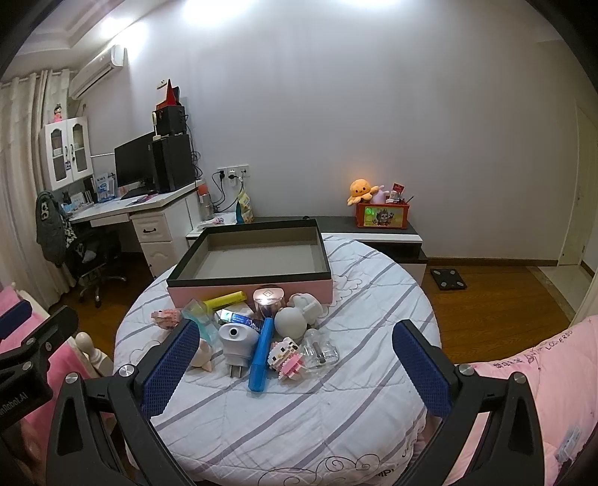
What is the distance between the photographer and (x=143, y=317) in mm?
341

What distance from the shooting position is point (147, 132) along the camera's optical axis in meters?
1.411

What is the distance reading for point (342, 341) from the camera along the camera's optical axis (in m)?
0.295

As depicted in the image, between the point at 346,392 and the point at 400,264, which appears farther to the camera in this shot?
the point at 400,264

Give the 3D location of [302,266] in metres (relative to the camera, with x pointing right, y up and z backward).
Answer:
(0.016, -0.020, -0.461)

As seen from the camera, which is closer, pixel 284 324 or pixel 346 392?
pixel 346 392

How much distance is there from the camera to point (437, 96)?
105.0 cm

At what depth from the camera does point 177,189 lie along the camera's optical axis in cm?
132.2

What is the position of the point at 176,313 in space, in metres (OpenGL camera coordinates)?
(-0.174, -0.084, -0.301)

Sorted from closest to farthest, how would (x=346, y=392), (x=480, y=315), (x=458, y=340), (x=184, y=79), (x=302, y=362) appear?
(x=346, y=392)
(x=302, y=362)
(x=458, y=340)
(x=480, y=315)
(x=184, y=79)

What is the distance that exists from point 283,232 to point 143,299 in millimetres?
354

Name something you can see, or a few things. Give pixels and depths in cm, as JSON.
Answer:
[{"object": "scale", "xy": [447, 279], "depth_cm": 144.5}, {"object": "rose-gold jar", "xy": [266, 299], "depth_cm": 31.8}, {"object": "pink block toy", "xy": [287, 358], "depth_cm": 25.6}, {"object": "grey ball", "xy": [290, 322], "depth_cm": 29.8}, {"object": "round table", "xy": [299, 411], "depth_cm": 20.9}, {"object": "blue tube", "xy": [261, 355], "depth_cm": 25.7}]

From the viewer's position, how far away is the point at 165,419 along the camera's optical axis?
0.616 ft

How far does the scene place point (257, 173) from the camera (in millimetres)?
1512

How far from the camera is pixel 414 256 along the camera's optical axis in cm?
124.9

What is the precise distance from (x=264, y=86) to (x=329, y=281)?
1456mm

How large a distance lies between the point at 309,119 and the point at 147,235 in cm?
126.0

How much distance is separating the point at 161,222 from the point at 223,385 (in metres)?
1.218
